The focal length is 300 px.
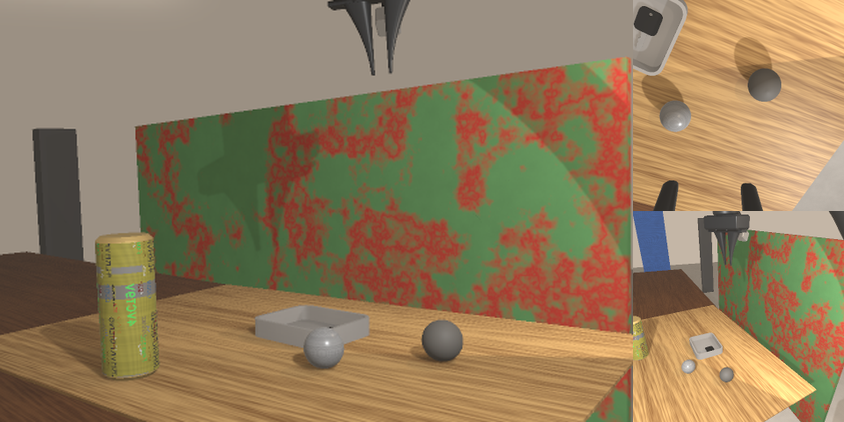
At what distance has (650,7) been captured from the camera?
33.0cm

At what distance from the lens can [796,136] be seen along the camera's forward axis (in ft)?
1.412

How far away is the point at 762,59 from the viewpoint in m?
0.373

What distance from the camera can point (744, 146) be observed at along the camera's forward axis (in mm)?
430

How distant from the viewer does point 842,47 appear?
376 millimetres

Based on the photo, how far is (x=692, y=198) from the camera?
0.466 meters

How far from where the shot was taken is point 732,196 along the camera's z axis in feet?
1.546

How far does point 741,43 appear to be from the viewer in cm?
36.2
